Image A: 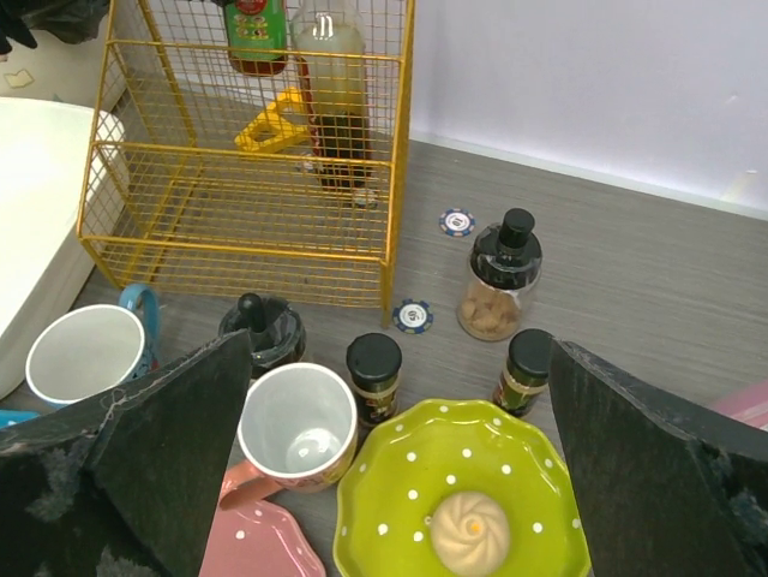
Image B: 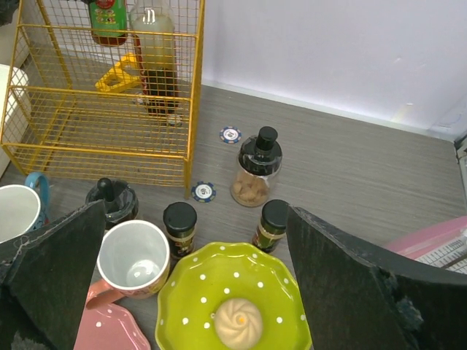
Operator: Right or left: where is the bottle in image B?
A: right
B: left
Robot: B: left
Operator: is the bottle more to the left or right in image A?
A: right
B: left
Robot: B: left
